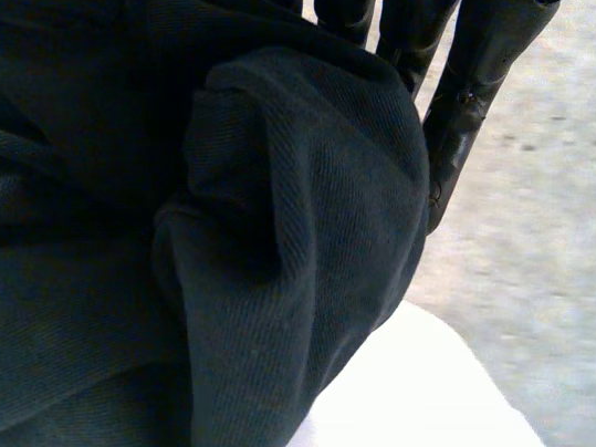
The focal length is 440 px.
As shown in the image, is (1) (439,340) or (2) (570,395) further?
(2) (570,395)

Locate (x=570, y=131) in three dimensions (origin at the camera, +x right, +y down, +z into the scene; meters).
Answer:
(0.285, -0.097, 0.465)

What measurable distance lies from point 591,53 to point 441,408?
0.39 metres

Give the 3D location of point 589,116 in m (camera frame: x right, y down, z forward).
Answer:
(0.303, -0.111, 0.462)

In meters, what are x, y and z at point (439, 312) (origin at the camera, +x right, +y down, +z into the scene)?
(0.164, 0.103, 0.512)

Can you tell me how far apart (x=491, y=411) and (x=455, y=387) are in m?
0.03

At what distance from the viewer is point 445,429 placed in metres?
0.27

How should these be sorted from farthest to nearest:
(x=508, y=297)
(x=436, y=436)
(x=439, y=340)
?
(x=508, y=297), (x=439, y=340), (x=436, y=436)

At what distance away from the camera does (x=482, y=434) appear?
0.29m

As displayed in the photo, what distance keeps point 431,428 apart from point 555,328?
0.33m

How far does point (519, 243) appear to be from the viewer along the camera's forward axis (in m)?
0.49

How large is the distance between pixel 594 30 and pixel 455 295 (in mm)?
306

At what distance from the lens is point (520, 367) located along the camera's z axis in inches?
20.60

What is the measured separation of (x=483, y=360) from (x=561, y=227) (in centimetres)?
17.5

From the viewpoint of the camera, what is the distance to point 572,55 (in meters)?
0.45

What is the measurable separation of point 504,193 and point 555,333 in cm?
17.9

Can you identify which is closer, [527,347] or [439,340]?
[439,340]

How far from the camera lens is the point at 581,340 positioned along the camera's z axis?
1.686 ft

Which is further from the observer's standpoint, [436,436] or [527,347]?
[527,347]

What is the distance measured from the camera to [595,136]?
466 mm

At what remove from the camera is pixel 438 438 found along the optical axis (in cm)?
25.5

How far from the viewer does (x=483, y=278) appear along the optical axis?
50.1 cm

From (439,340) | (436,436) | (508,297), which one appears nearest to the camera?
(436,436)
